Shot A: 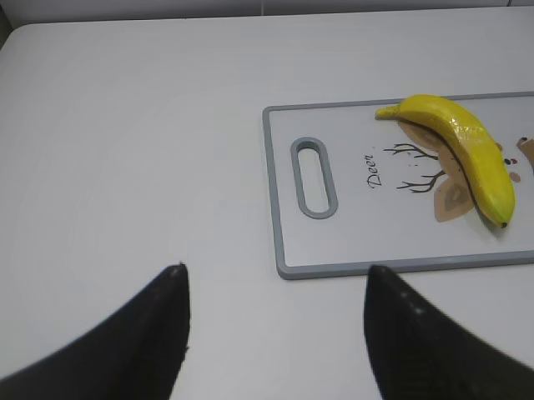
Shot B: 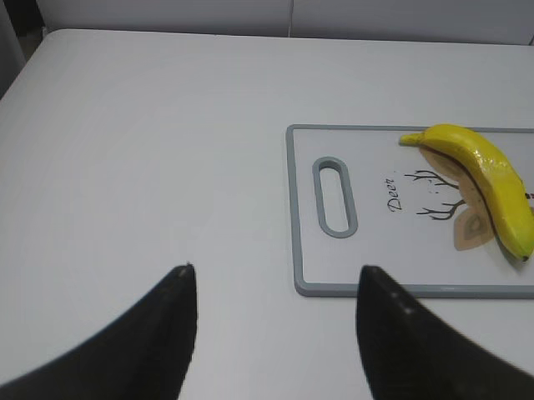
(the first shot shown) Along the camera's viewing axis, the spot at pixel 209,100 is 20.7 in out.
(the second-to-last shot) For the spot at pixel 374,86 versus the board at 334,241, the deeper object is the spot at pixel 374,86.
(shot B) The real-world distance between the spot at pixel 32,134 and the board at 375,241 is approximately 16.7 in.
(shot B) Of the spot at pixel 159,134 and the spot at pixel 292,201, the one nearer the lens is the spot at pixel 292,201.
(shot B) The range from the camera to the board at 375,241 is 16.0 in.
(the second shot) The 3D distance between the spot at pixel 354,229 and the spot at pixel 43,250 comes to 12.0 in.
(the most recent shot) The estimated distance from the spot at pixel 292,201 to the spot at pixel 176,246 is 5.1 in.
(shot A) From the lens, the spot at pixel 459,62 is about 22.2 in away.
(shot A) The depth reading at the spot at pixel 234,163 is 18.1 in.
